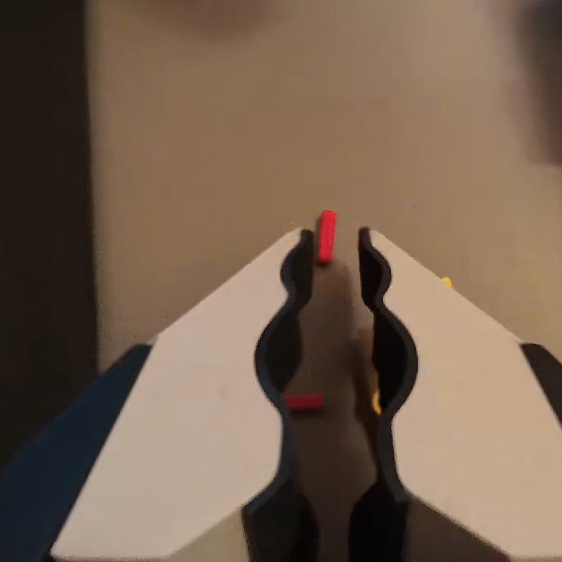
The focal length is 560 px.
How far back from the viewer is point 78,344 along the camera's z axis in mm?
149

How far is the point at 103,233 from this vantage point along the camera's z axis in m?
0.168

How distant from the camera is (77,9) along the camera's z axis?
18.0 centimetres

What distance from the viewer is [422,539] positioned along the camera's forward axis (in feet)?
0.220

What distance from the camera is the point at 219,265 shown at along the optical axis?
6.45 inches

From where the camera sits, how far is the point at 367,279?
5.03 inches

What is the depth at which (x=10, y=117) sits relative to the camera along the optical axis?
0.518 ft

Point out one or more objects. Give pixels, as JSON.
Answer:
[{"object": "red pin", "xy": [325, 237]}]

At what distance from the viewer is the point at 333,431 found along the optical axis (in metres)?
0.150
